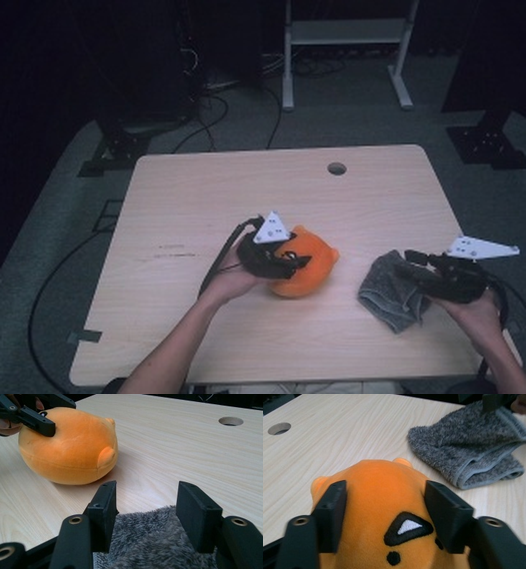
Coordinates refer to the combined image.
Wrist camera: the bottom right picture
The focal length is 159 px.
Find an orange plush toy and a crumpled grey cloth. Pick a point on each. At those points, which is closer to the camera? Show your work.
Orange plush toy: pixel (381, 489), depth ~ 9.1 cm
Crumpled grey cloth: pixel (468, 448), depth ~ 23.8 cm
Compare the depths: 9.1 < 23.8
Closer to the camera: orange plush toy
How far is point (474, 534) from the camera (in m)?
0.068
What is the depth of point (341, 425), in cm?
34.2
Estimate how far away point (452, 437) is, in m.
0.237
